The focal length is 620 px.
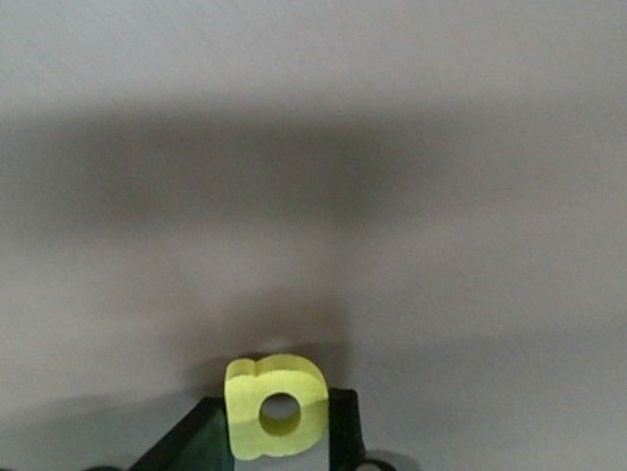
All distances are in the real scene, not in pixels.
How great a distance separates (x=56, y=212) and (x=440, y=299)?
9.6 cm

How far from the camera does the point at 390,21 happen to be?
0.14 meters

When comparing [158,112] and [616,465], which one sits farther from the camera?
[616,465]

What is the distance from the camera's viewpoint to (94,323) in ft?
0.49

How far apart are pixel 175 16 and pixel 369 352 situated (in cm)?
9.5

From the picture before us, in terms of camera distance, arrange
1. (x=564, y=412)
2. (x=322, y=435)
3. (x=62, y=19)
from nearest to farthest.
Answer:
(x=62, y=19) → (x=322, y=435) → (x=564, y=412)

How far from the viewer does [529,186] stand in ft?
0.51

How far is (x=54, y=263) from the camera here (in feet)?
0.47

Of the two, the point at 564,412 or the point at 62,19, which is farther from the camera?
the point at 564,412

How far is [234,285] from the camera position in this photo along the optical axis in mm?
151

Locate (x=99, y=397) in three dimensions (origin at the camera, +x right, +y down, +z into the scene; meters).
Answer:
(-0.053, 0.040, 0.154)

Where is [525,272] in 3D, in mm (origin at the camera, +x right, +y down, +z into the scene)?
(56, 10, 163)

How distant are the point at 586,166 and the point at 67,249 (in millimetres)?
129

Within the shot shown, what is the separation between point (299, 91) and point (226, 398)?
0.238 ft

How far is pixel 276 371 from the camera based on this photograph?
14.4 cm

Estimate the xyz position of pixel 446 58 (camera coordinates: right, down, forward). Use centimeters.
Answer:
(3.1, -4.1, 14.2)

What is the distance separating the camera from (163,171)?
14.0cm

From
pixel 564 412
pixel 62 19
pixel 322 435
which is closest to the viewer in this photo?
pixel 62 19

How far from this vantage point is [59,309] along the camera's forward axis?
0.478ft

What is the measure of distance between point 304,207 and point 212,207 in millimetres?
22

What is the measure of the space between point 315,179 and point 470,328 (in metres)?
0.06

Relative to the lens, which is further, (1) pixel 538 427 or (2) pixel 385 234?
(1) pixel 538 427

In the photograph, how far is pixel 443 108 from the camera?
14.5 cm
